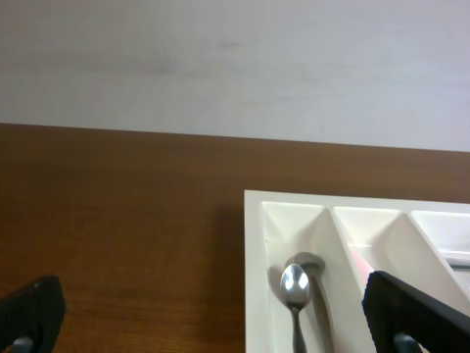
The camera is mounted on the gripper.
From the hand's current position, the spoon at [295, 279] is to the right.
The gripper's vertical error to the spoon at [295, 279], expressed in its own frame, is 14.0 cm down.
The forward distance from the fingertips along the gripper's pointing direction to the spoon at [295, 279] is 15.0 cm.
